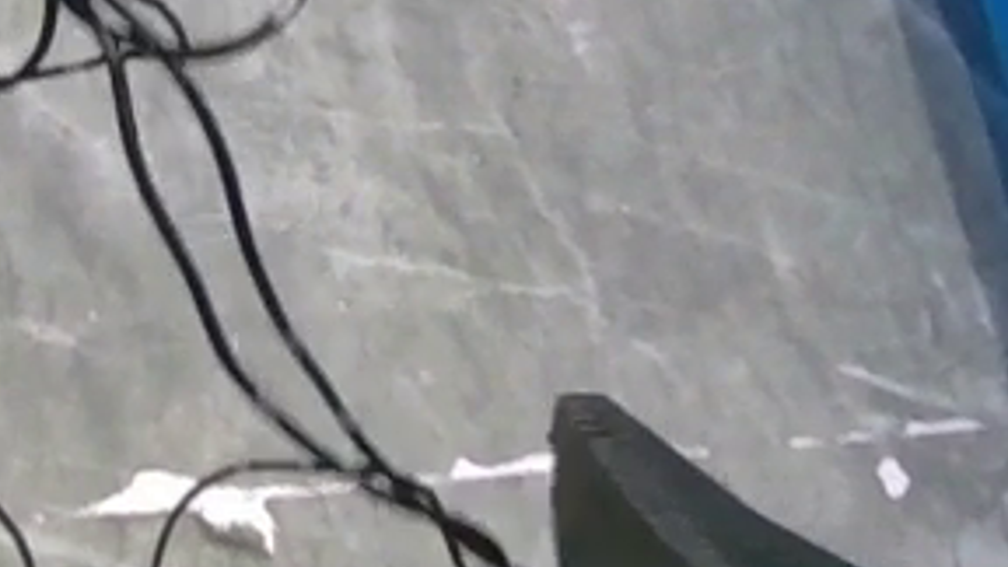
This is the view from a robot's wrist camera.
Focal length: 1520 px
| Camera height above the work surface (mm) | 266 |
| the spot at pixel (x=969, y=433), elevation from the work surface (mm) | 0 |
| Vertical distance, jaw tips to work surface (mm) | 120 |
